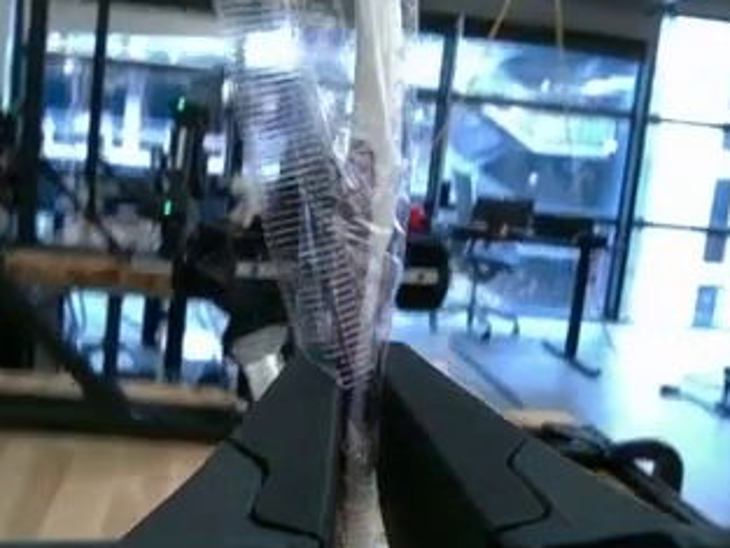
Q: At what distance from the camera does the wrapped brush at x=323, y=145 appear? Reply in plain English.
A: The wrapped brush at x=323, y=145 has a depth from the camera of 0.10 m.
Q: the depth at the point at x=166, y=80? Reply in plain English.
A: The distance from the camera to the point at x=166, y=80 is 4.32 m.
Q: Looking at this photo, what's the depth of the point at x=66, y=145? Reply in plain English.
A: The point at x=66, y=145 is at a depth of 3.60 m.
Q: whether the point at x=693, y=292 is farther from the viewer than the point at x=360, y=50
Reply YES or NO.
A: YES.
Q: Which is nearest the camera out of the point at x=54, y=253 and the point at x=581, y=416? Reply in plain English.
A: Of the point at x=54, y=253 and the point at x=581, y=416, nearest the camera position is the point at x=54, y=253.
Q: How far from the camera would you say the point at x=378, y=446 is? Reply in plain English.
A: Measured from the camera, the point at x=378, y=446 is 0.10 m away.
